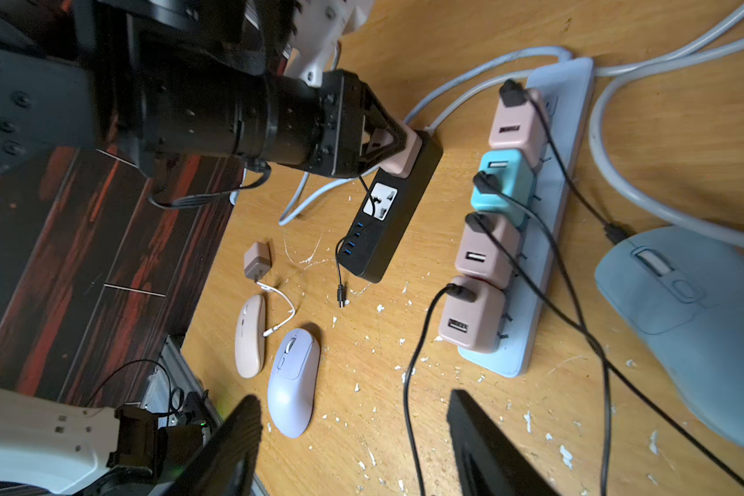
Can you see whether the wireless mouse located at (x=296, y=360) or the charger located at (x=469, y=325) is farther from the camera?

wireless mouse

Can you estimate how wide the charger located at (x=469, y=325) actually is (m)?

0.038

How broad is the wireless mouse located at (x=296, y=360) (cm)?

5.3

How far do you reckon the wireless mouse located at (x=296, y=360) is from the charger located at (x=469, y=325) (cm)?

22.1

